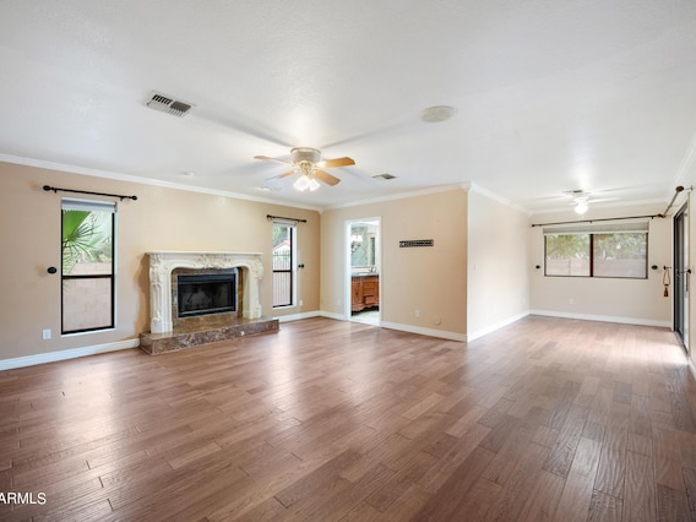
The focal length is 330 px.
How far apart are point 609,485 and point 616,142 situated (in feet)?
10.6

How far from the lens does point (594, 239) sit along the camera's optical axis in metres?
7.34

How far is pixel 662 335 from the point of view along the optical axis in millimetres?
5827

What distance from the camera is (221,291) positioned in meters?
6.11

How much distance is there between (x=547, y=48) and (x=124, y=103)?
307 cm

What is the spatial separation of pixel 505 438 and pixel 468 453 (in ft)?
1.33

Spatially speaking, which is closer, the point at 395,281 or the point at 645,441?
the point at 645,441

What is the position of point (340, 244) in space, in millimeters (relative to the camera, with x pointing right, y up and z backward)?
(-174, 375, -7330)

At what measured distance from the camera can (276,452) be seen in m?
2.25

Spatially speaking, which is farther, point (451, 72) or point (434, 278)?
point (434, 278)

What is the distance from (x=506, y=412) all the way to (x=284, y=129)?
10.7 ft

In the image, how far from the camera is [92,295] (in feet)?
16.2

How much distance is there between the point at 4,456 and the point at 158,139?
2866 millimetres

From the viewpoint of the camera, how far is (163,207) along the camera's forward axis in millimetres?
5301

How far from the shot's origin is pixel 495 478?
6.51 feet

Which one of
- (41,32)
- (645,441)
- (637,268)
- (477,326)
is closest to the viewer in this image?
(41,32)

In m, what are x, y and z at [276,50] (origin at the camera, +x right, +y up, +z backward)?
(-0.43, 1.27, -1.98)

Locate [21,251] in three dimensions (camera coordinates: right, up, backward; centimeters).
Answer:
(-406, 12, -410)

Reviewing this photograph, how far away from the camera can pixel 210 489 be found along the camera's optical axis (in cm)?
189

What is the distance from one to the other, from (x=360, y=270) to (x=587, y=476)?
7.34 metres

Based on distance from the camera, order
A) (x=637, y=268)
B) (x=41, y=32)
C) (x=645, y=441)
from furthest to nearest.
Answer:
(x=637, y=268) → (x=645, y=441) → (x=41, y=32)

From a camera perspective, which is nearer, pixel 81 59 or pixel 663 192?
pixel 81 59

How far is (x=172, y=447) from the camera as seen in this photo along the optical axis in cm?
232
